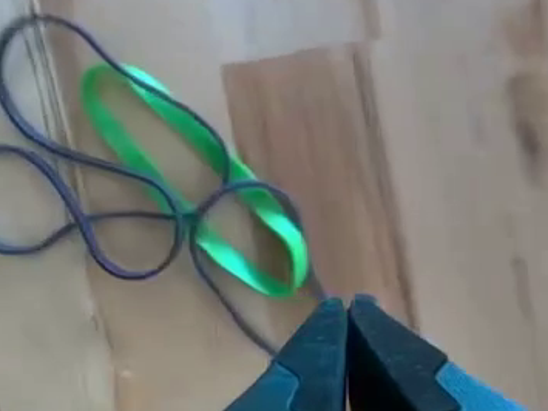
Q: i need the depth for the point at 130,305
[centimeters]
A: 14.7 cm.
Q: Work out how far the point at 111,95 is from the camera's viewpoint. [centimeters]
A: 13.9 cm.
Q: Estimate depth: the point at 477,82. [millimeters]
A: 132 mm.
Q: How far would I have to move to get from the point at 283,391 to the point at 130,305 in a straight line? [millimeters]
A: 95 mm.
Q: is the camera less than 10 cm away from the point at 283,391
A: Yes.
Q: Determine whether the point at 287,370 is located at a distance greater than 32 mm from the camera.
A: Yes.
